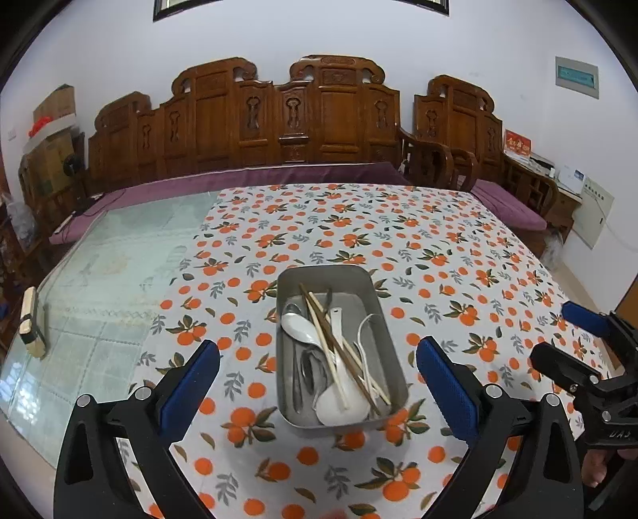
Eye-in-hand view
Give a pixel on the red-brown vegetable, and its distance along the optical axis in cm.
No red-brown vegetable in view, so I can't say.
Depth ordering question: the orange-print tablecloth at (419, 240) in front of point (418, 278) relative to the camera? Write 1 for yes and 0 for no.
0
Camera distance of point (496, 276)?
I'd estimate 40.3 centimetres.
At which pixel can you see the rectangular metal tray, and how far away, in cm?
(339, 270), 33.8 centimetres
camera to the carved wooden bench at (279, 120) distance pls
Depth: 112.7 centimetres.
